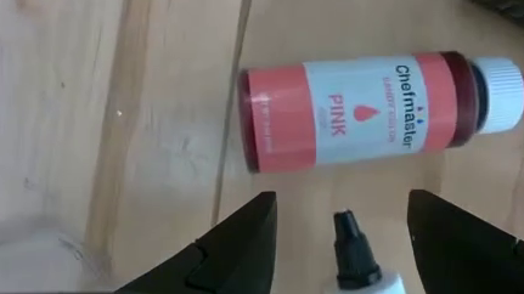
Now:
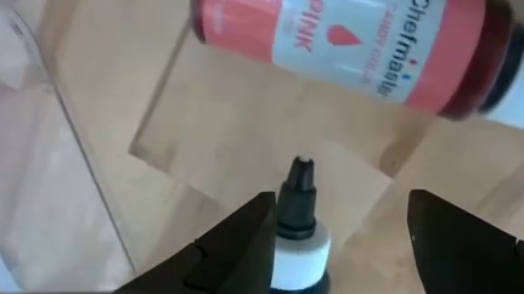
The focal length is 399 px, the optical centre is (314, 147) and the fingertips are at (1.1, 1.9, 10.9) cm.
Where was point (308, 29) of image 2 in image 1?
[338, 118]
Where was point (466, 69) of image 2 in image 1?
[456, 99]
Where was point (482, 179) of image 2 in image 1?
[500, 187]
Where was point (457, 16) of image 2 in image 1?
[431, 68]
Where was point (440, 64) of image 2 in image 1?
[438, 103]
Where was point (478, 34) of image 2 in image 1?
[450, 74]
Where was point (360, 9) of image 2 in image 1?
[367, 89]
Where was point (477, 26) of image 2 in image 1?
[446, 69]
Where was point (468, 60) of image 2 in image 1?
[454, 92]
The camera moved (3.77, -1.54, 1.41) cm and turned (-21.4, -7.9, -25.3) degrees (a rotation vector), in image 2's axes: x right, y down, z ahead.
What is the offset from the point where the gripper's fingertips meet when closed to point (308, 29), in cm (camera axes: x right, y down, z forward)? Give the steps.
Same point in image 1: (338, 118)
Lens distortion: small
Without the rotation = (338, 118) rotated by (21.4, 7.9, 25.3) degrees = (445, -12)
Disparity in x = 445 - 308 = 137 px
Pixels from centre = 445 - 314 = 131 px
Depth = (focal length * move right - pixels from centre * move ahead) / disparity = (399 * 3.77 - 131 * 1.41) / 137 = (1504.23 - 184.71) / 137 = 1319.52 / 137 = 9.6 cm
Right of the camera = (x - centre x) * depth / focal length = (308 - 314) * 9.6 / 399 = -0.1 cm
Down from the camera = (y - centre y) * depth / focal length = (29 - 147) * 9.6 / 399 = -2.8 cm
Offset = (right, down, depth) - fingertips = (-0.1, -2.8, 9.6) - (1.1, 1.9, 10.9) = (-1.2, -4.7, -1.3) cm
Between the fingers? no
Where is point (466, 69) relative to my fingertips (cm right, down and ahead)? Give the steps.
Same point in image 1: (456, 99)
Lens distortion: small
Without the rotation = (456, 99) rotated by (21.4, 7.9, 25.3) degrees = (581, 23)
Disparity in x = 581 - 466 = 115 px
Pixels from centre = 581 - 314 = 267 px
Depth = (focal length * move right - pixels from centre * move ahead) / disparity = (399 * 3.77 - 267 * 1.41) / 115 = (1504.23 - 376.47) / 115 = 1127.76 / 115 = 9.8 cm
Right of the camera = (x - centre x) * depth / focal length = (466 - 314) * 9.8 / 399 = 3.7 cm
Down from the camera = (y - centre y) * depth / focal length = (69 - 147) * 9.8 / 399 = -1.9 cm
Offset = (right, down, depth) - fingertips = (3.7, -1.9, 9.8) - (1.1, 1.9, 10.9) = (2.6, -3.8, -1.1) cm
Between the fingers? no
